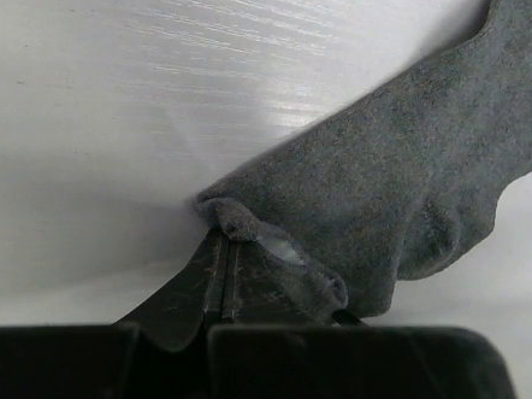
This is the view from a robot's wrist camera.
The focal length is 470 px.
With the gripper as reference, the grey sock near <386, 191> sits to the right.
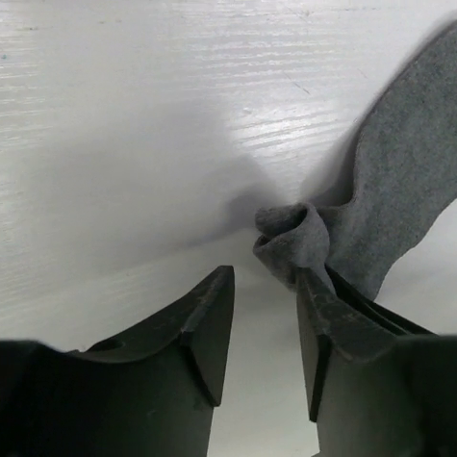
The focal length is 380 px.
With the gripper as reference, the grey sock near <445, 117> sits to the right.
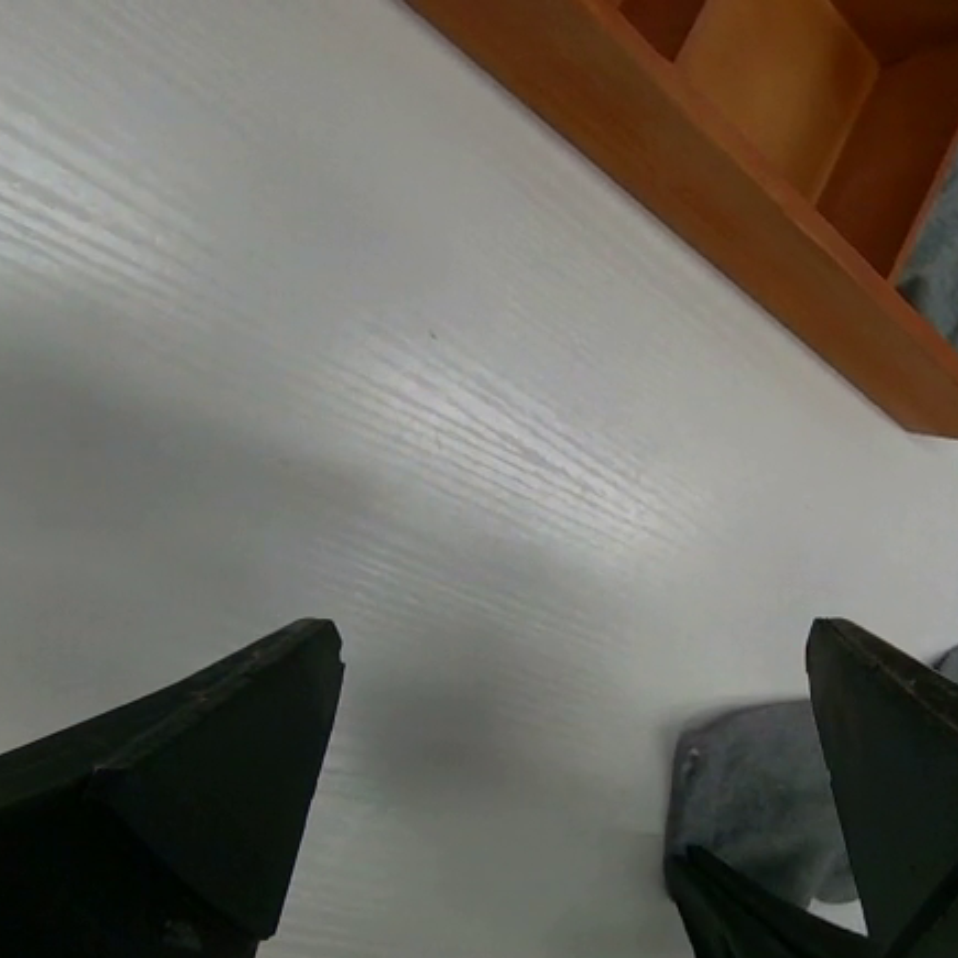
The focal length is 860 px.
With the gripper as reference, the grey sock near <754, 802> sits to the right.
